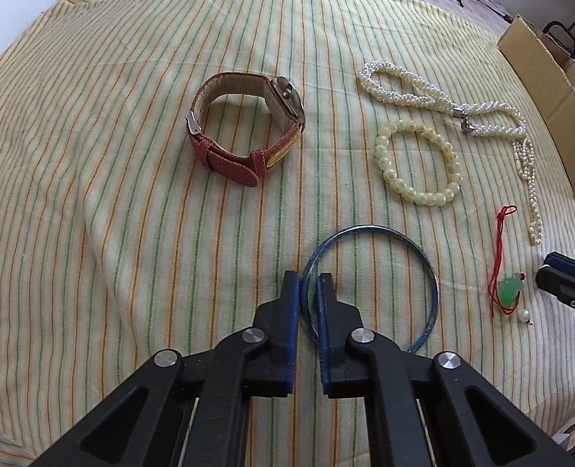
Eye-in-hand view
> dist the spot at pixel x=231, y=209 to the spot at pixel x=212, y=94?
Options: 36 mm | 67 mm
67 mm
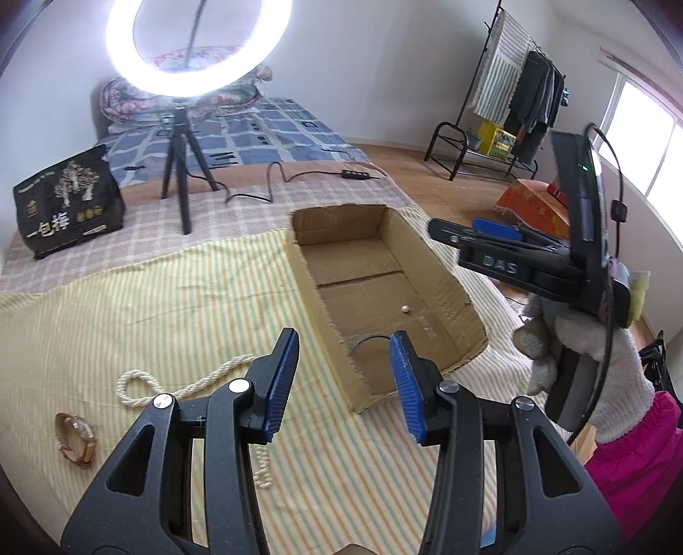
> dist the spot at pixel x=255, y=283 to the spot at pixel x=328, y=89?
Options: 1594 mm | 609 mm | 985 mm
1594 mm
